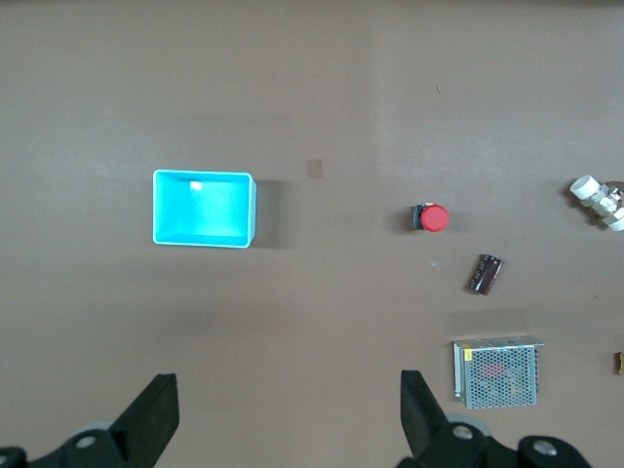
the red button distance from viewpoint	52.4 centimetres
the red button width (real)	3.7 centimetres
